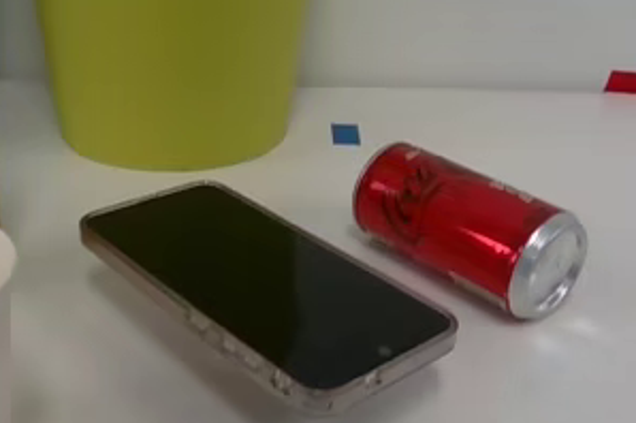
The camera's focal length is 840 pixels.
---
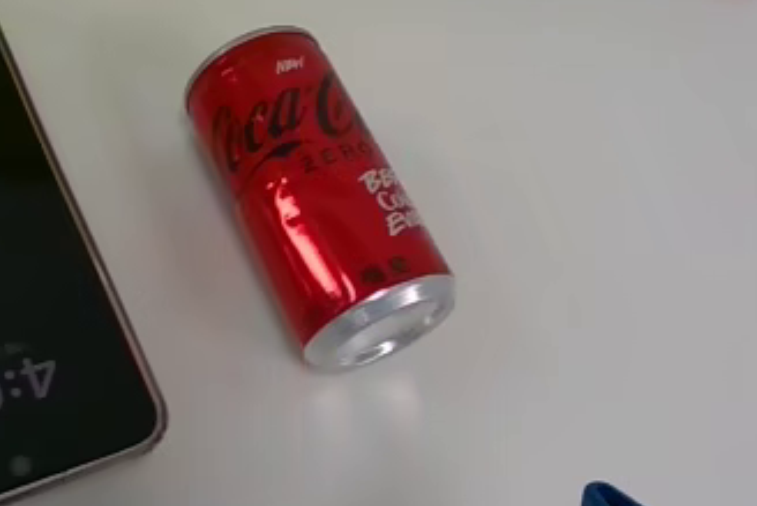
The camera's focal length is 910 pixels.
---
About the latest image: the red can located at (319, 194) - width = 5 cm
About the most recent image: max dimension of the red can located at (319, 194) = 11 cm
